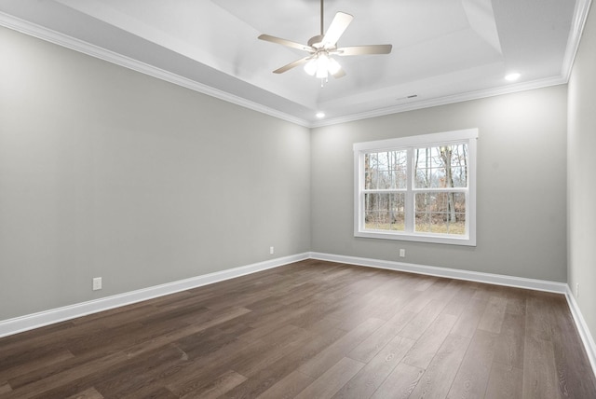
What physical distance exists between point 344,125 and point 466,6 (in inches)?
112

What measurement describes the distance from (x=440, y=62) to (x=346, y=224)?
2.96 m

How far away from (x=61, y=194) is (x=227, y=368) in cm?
232

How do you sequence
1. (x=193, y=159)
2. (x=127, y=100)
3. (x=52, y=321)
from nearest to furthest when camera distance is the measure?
(x=52, y=321) → (x=127, y=100) → (x=193, y=159)

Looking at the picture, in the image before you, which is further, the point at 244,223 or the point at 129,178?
the point at 244,223

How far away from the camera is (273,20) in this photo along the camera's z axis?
357 centimetres

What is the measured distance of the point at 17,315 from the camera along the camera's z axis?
2768 mm

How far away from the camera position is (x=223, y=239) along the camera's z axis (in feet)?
14.9

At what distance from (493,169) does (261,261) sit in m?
3.70

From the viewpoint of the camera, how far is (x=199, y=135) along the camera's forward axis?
4258mm

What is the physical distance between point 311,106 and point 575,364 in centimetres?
445

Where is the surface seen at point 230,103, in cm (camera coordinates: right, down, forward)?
(-101, -142, 468)

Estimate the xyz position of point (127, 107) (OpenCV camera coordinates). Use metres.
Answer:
(-1.91, -1.02, 3.51)

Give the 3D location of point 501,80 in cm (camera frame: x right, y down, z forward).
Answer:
(265, -154, 409)

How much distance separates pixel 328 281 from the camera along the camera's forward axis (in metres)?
4.52

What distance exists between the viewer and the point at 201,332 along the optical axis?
279 centimetres

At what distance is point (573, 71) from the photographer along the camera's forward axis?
11.1 ft

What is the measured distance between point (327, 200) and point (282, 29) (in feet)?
10.5

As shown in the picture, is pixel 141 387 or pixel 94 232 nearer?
pixel 141 387

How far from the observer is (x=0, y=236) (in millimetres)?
2674

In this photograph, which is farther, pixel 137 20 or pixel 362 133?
pixel 362 133

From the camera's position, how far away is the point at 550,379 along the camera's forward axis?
2.05m

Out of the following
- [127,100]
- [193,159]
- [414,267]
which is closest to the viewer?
[127,100]
